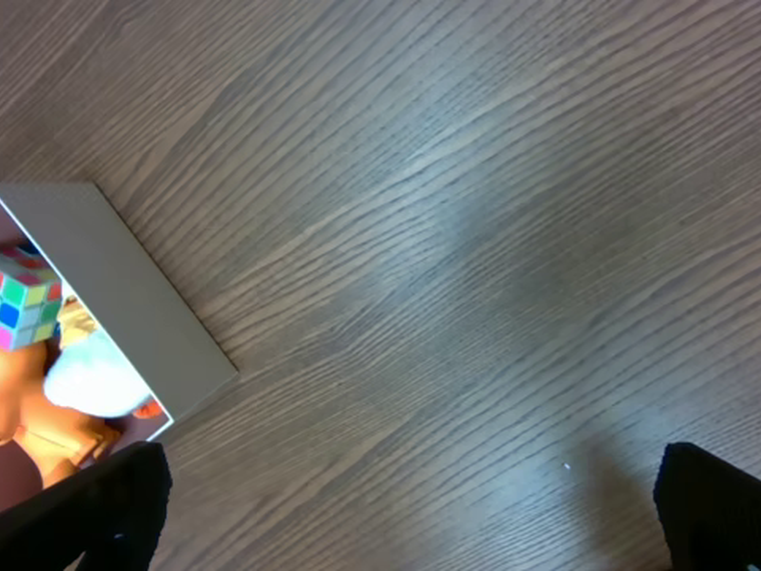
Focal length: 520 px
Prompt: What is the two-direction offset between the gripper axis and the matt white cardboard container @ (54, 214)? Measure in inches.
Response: left 9.5 in and down 1.2 in

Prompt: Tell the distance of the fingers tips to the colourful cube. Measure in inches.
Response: 15.8 in

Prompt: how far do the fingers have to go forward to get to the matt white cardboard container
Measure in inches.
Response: 10.3 in

